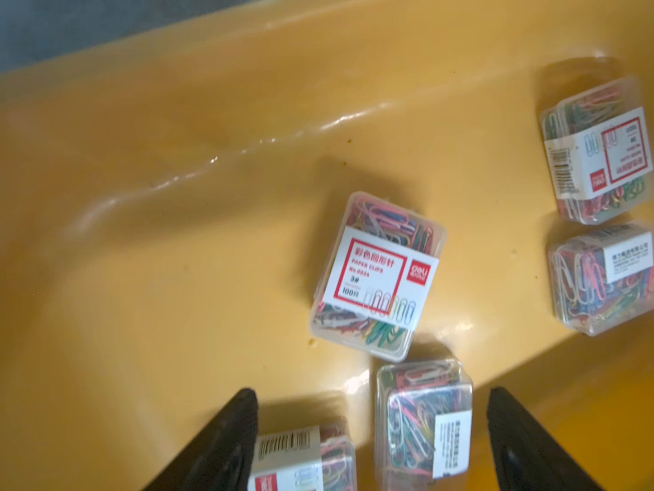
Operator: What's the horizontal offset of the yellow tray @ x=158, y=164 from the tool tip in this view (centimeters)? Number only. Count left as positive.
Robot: +10.0
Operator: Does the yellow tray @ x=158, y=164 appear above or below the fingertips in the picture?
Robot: above
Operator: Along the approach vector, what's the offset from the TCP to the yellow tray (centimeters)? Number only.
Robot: 7.6
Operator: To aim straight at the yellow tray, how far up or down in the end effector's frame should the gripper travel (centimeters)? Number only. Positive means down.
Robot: -5.0
